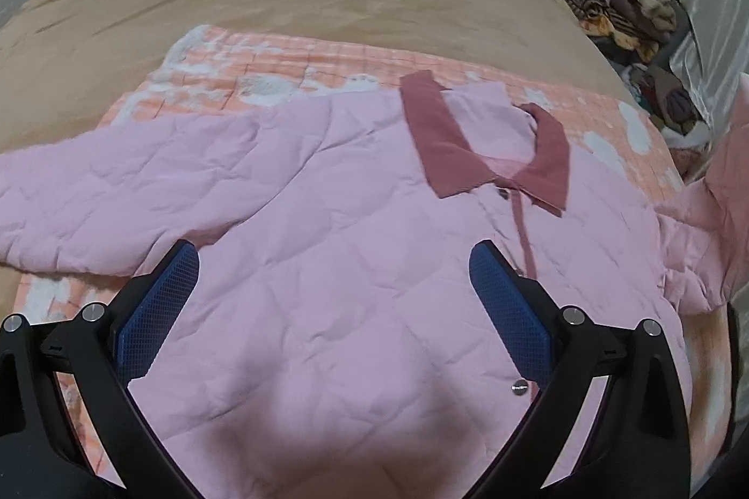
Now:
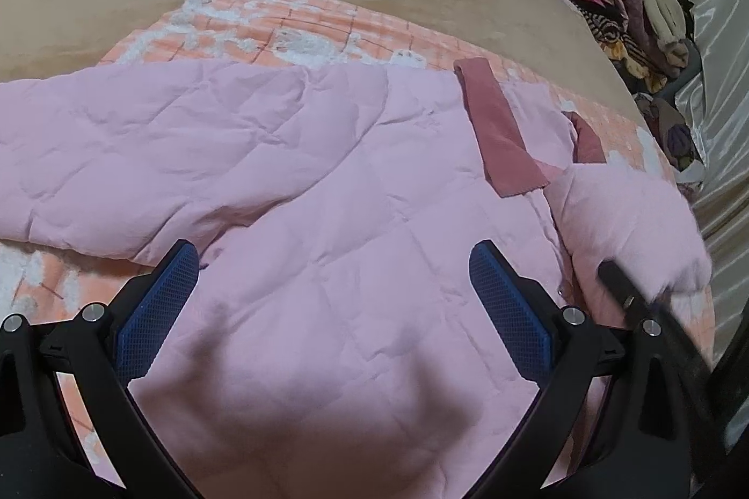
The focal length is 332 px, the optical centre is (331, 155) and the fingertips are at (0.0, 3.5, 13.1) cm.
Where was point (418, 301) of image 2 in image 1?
[356, 295]
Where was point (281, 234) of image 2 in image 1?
[236, 247]
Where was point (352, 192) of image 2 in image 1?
[295, 210]
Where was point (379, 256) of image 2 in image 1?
[318, 259]
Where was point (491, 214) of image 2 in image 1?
[432, 215]
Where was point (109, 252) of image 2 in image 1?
[115, 270]
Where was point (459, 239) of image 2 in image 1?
[399, 240]
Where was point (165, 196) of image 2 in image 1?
[151, 227]
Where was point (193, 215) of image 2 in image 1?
[171, 239]
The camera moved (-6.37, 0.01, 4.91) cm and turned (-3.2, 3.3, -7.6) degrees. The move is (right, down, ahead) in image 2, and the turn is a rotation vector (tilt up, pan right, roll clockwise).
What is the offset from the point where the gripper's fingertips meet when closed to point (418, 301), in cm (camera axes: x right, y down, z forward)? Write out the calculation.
Same point in image 1: (356, 295)
Lens distortion: too large to triangulate
Depth ≈ 18.4 cm
Right of the camera ≈ 5.4 cm
Down from the camera ≈ 9.0 cm
From the fingertips = (right, down, depth) - fingertips = (5.4, 9.0, 18.4) - (0.0, 3.5, 13.1) = (5.4, 5.5, 5.3) cm
Between the fingers? no
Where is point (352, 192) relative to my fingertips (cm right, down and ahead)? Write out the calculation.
Same point in image 1: (295, 210)
Lens distortion: small
Corrected for the turn = (295, 210) rotated by (3.2, -3.3, 7.6) degrees = (270, 185)
Parallax in x = 270 - 352 = -82 px
Pixels from centre = 270 - 331 = -61 px
Depth = (focal length × move right - pixels from centre × move ahead) / parallax = (332 × (-6.37) - (-61) × 4.91) / (-82) = (-2114.84 - (-299.51)) / (-82) = -1815.33 / (-82) = 22.1 cm
Right of the camera = (x - centre x) × depth / focal length = (352 - 331) × 22.1 / 332 = 1.4 cm
Down from the camera = (y - centre y) × depth / focal length = (192 - 155) × 22.1 / 332 = 2.5 cm
From the fingertips = (right, down, depth) - fingertips = (1.4, 2.5, 22.1) - (0.0, 3.5, 13.1) = (1.4, -1.0, 9.0) cm
Between the fingers? no
